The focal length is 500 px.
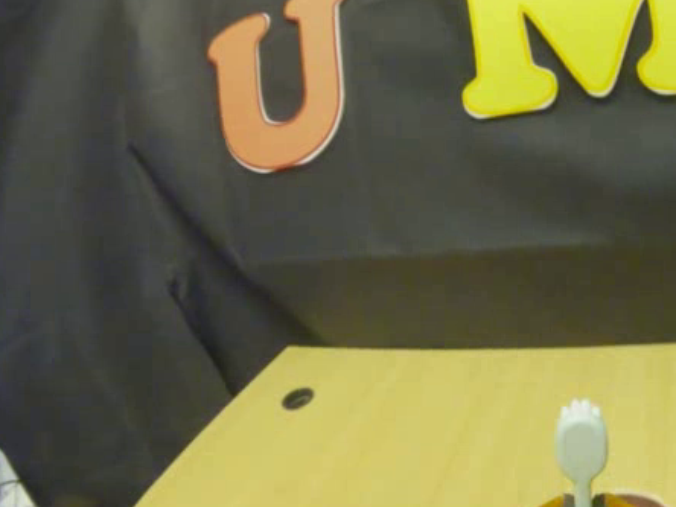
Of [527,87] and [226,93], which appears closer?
[527,87]

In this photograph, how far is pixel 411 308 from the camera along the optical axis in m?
0.660

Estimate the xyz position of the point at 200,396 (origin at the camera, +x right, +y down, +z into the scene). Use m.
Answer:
(-0.272, 0.263, 0.824)

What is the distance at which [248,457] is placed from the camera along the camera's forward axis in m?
0.581

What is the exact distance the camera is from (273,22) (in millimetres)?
642

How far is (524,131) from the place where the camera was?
493 millimetres

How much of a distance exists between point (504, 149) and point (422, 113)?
11.7cm

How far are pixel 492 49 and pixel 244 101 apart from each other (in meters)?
0.380

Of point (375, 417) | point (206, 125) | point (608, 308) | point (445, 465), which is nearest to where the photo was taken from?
point (445, 465)

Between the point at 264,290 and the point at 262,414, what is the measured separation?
0.766 ft

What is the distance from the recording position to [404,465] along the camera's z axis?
1.529 feet

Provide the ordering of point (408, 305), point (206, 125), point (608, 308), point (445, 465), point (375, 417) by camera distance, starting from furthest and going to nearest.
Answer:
1. point (206, 125)
2. point (408, 305)
3. point (375, 417)
4. point (608, 308)
5. point (445, 465)

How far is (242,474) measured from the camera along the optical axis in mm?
552

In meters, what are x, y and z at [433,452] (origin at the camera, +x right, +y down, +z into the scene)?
(0.082, 0.232, 0.466)

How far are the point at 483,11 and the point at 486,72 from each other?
0.276 feet

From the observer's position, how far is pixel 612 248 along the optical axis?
0.461 metres

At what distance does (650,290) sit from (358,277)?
15.29 inches

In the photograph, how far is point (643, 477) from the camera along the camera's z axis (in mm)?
313

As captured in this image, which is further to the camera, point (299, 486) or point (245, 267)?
point (245, 267)

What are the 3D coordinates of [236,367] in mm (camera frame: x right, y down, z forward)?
(-224, 243, 966)

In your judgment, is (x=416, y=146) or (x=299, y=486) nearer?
(x=299, y=486)

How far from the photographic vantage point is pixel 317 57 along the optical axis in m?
0.615

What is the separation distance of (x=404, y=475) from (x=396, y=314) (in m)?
0.278
